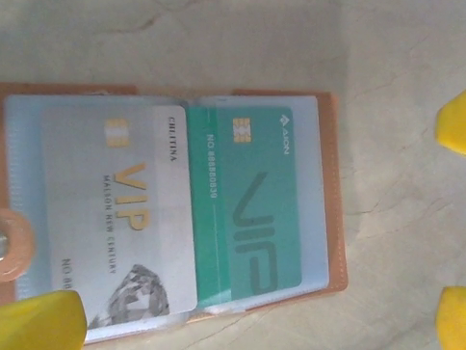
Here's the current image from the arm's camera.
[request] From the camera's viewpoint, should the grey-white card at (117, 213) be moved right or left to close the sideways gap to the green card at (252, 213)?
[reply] right
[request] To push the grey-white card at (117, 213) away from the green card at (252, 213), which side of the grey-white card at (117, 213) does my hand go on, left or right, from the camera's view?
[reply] right
